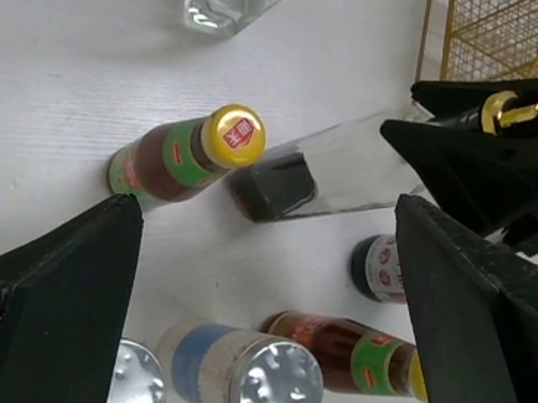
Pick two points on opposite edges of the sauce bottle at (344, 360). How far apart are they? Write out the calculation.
Physical size ≈ 4.9 cm
Endpoints: (340, 392), (350, 319)
Apparent size = √((350 − 340)² + (392 − 319)²) = 74 px
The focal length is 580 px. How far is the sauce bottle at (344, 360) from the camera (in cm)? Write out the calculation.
Depth = focal length × physical size ÷ apparent size = 580 × 4.9 ÷ 74 = 38.4 cm
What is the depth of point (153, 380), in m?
0.295
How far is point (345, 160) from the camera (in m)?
0.376
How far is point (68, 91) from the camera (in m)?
0.442
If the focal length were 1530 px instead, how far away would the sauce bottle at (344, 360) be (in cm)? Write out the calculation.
Depth = focal length × physical size ÷ apparent size = 1530 × 4.9 ÷ 74 = 101.3 cm
